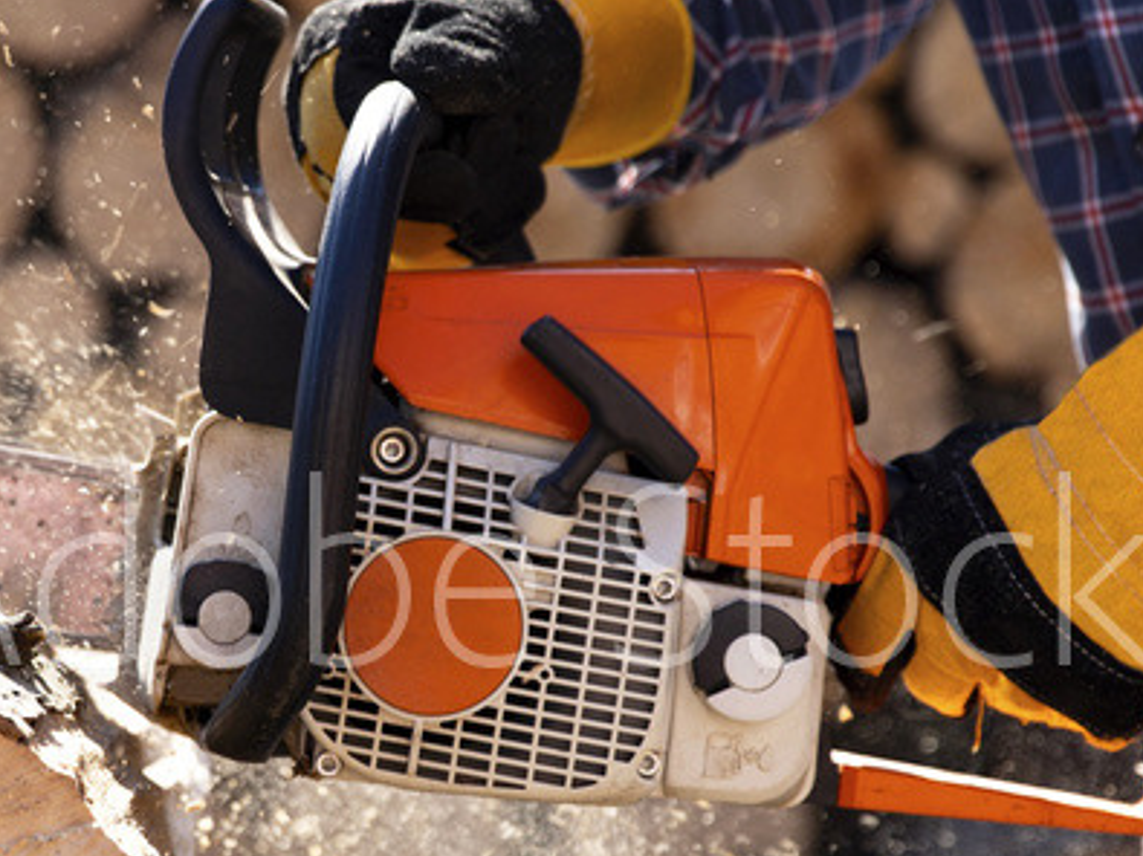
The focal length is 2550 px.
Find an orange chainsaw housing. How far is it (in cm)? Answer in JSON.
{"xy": [687, 365], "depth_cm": 104.8}
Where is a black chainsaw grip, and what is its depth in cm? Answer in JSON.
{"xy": [328, 426], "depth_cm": 95.8}
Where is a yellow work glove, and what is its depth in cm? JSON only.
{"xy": [1106, 536], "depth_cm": 102.5}
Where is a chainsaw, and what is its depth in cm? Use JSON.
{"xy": [296, 507], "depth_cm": 96.5}
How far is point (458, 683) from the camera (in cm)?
102.2
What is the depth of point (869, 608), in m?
1.088
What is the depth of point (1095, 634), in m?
1.042
